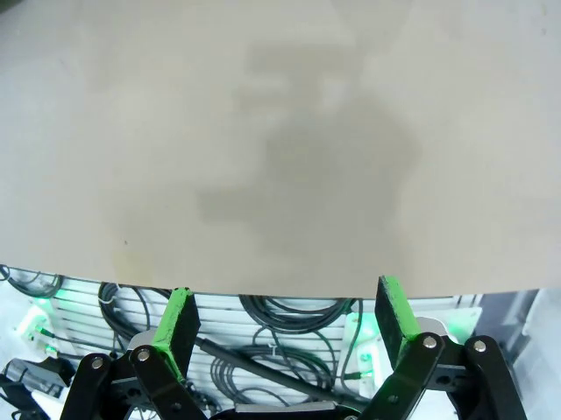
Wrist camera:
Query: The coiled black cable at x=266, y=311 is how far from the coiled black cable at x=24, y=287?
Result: 0.523 m
